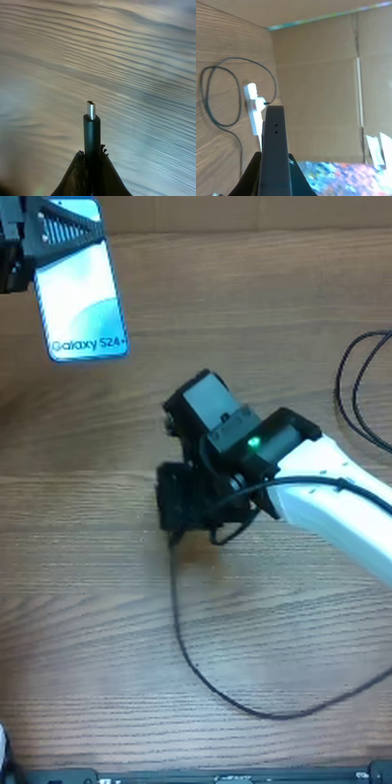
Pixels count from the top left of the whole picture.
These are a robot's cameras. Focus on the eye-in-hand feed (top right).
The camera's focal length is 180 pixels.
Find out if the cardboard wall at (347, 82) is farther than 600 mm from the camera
Yes.

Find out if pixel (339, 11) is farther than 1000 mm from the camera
No.

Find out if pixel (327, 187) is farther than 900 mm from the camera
Yes.

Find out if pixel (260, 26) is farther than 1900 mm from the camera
No.

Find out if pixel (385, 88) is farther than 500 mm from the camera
Yes.

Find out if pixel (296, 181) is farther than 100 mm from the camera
No.

